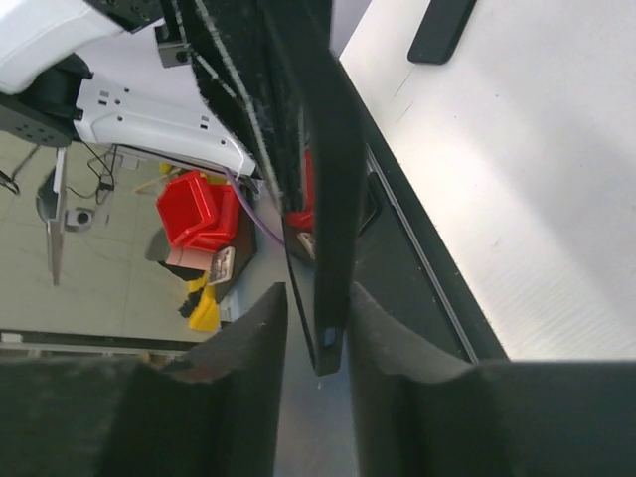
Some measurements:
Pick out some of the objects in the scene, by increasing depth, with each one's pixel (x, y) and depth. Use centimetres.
1. black rectangular object: [331, 111]; 7.5 cm
2. black rectangular object: [443, 23]; 43.7 cm
3. yellow object: [212, 179]; 87.2 cm
4. red plastic bin: [194, 213]; 87.8 cm

